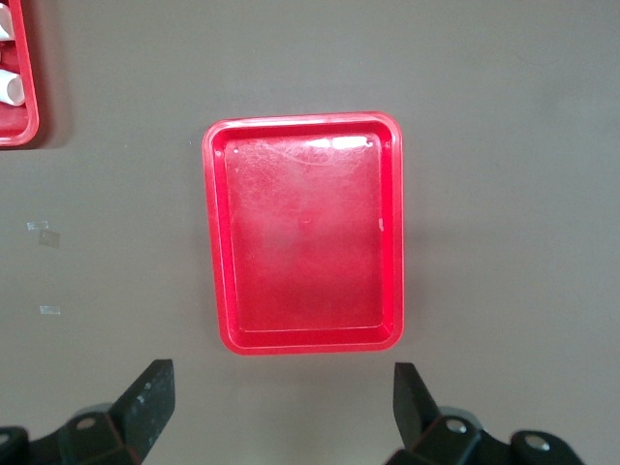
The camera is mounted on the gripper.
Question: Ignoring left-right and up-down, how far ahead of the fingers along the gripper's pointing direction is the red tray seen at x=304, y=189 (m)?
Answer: About 0.380 m.

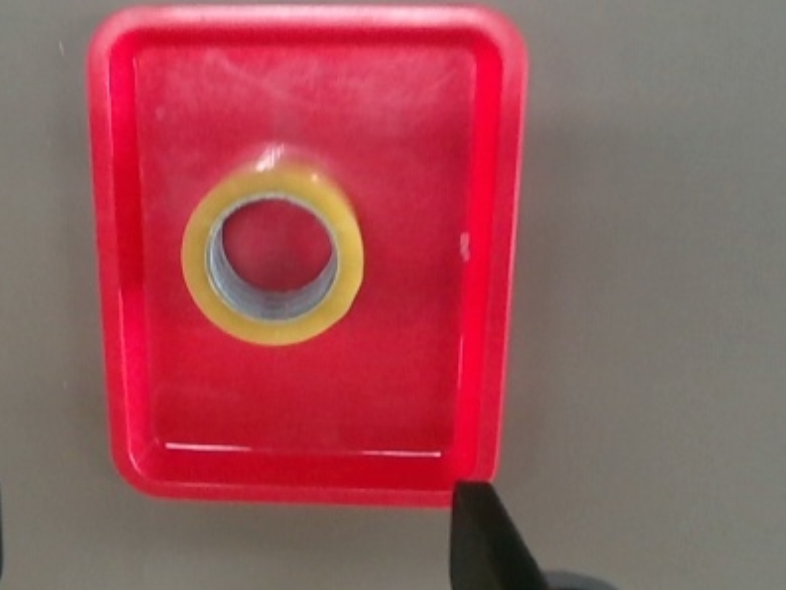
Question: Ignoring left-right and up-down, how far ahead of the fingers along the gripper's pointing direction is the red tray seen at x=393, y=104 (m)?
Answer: About 0.340 m.

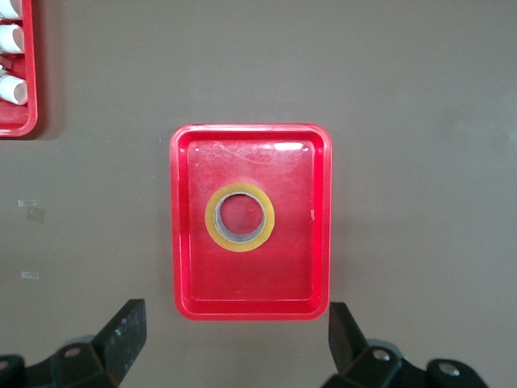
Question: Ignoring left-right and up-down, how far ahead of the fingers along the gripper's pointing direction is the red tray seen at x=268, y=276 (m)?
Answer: About 0.381 m.

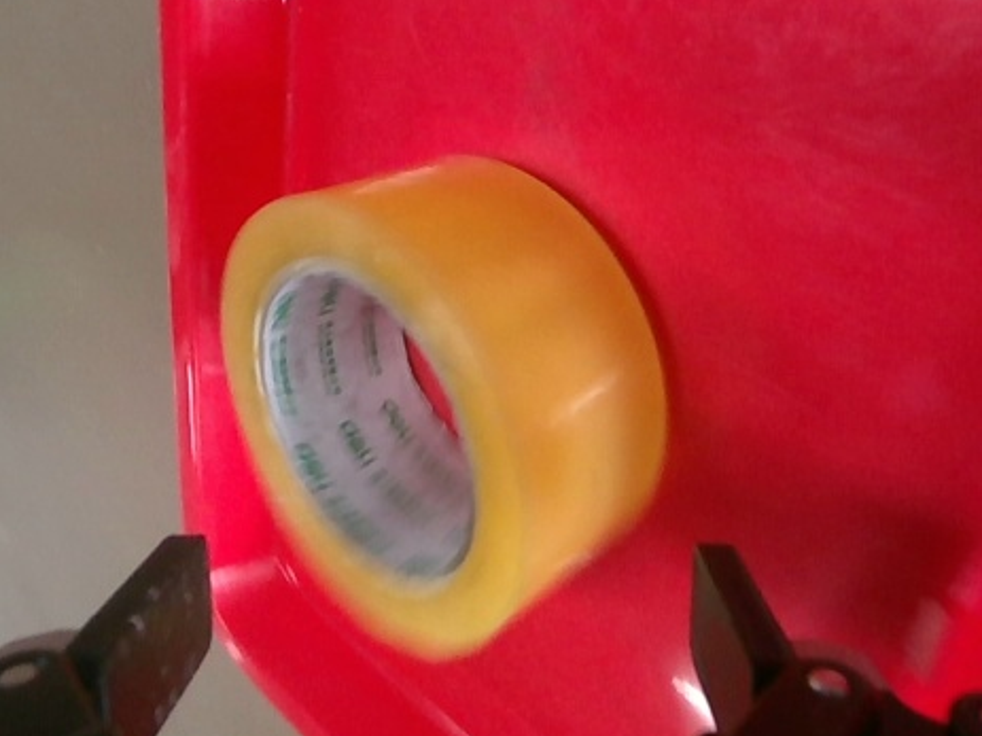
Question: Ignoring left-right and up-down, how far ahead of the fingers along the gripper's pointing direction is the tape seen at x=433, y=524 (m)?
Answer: About 0.052 m.

